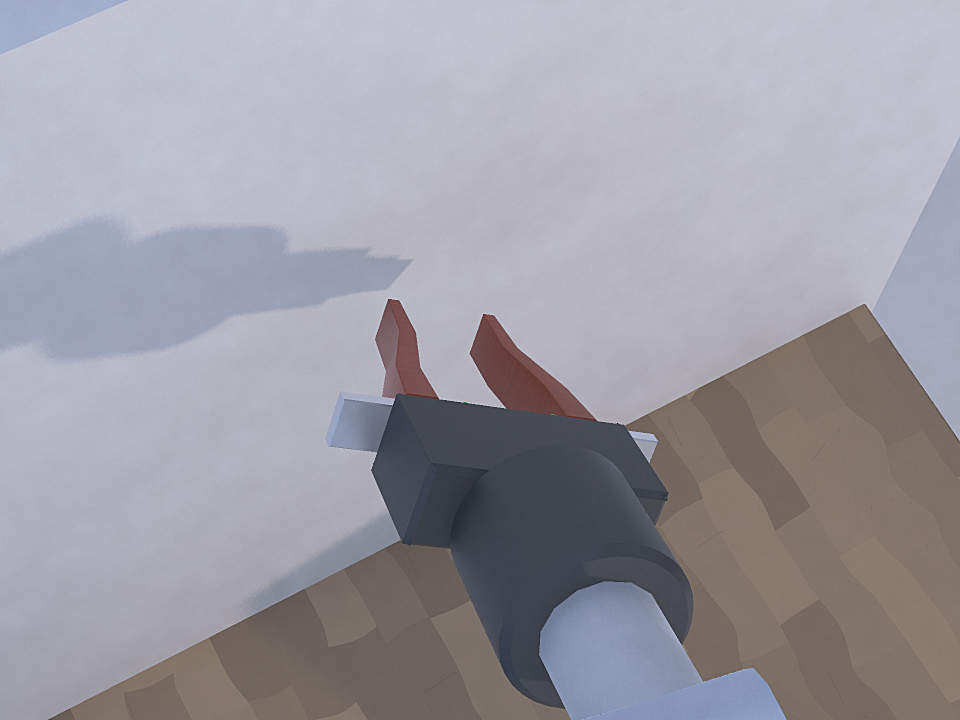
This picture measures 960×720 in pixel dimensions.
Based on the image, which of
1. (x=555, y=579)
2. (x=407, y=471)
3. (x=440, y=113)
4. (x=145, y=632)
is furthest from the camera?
(x=145, y=632)

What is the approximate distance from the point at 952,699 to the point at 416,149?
1.749ft

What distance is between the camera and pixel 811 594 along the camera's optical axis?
3.601 feet

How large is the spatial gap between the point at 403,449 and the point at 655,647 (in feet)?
0.421

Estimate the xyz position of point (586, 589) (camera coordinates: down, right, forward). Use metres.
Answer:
(0.070, 0.032, 0.589)

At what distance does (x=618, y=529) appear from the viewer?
596mm

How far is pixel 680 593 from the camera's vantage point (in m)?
0.602

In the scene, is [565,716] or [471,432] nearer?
[471,432]

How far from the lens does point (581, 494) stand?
0.610m

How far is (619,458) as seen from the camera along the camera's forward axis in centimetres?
67.6

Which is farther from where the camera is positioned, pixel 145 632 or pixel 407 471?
pixel 145 632

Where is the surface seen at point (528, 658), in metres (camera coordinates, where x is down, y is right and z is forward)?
(0.092, 0.015, 0.598)

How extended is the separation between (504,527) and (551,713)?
1.572 ft

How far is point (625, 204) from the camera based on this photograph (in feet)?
2.803

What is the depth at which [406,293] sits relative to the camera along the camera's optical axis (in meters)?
0.816

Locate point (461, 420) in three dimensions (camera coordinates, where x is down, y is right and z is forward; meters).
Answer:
(0.021, -0.006, 0.664)

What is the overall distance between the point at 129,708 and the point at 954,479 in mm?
486

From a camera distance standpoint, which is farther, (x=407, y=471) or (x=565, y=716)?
(x=565, y=716)

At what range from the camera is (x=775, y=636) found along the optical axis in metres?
1.087

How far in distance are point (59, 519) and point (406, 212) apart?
0.213 m

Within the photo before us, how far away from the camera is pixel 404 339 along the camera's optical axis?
2.369ft

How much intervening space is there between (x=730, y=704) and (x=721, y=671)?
0.557 metres

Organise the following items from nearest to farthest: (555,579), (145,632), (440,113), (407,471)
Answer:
(555,579) → (407,471) → (440,113) → (145,632)
